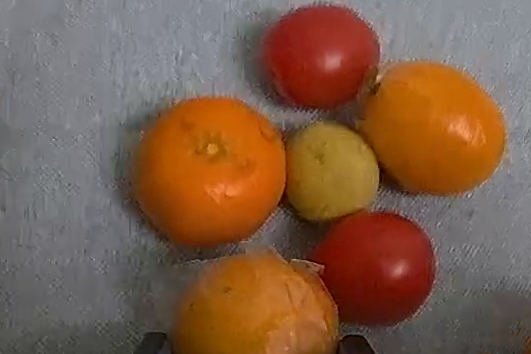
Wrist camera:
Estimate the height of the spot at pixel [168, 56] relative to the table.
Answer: ~0 millimetres.
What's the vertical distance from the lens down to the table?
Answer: ~191 millimetres.
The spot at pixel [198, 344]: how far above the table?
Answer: ~43 millimetres.
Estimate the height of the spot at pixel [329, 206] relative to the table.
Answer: ~17 millimetres.
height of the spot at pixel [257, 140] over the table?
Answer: ~25 millimetres.
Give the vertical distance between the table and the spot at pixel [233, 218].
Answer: ~22 millimetres.
